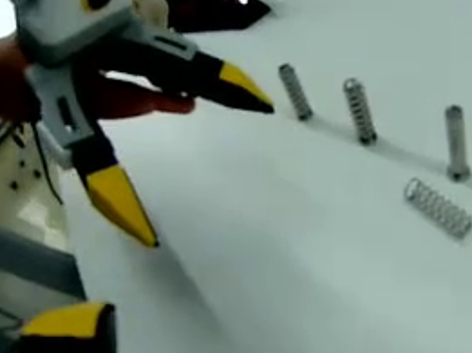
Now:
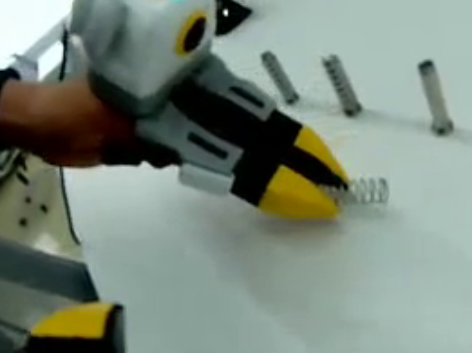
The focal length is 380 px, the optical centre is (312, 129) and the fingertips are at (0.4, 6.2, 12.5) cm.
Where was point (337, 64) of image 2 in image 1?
[359, 90]
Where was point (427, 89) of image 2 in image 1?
[450, 134]
